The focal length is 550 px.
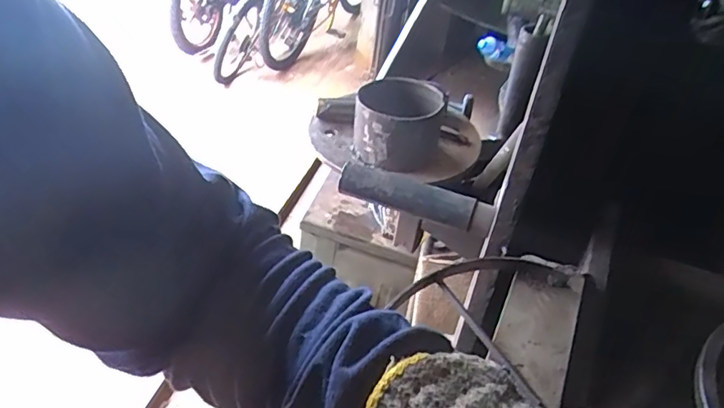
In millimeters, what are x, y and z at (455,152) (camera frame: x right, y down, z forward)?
(129, -72, 765)

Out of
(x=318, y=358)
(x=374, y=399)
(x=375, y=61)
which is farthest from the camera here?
(x=375, y=61)

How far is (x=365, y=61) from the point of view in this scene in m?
2.870

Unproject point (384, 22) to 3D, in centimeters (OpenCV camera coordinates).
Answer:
(11.0, -88.7, 269.8)

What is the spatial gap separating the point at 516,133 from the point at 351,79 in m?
2.348

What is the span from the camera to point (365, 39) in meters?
2.774

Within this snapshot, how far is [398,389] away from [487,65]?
2487mm

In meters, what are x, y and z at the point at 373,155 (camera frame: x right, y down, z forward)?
(0.014, -0.062, 0.705)

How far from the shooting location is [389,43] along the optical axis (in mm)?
2796

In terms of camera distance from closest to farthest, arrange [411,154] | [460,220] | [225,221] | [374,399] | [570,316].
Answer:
[374,399] < [225,221] < [570,316] < [460,220] < [411,154]

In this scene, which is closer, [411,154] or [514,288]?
[514,288]

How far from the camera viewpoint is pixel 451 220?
1.774 feet

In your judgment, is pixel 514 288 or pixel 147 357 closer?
pixel 147 357

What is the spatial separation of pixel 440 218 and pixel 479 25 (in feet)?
7.436

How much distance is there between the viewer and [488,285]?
52.8 cm

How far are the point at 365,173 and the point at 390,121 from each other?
139 millimetres

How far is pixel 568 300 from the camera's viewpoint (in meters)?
0.401

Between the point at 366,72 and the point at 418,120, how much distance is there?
2.271 metres

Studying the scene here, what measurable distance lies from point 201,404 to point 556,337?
115.9cm

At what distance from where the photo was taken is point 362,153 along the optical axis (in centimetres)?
71.2

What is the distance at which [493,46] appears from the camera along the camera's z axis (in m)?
2.342

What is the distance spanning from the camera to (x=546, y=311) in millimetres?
393

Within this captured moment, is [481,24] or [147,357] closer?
[147,357]
